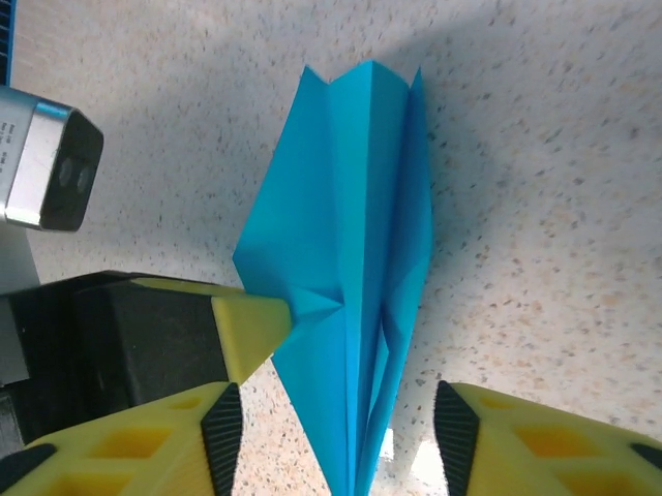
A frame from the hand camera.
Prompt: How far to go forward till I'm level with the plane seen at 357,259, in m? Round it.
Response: Roughly 0.08m

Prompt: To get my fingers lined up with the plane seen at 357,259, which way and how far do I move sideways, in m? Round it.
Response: 0.01m right

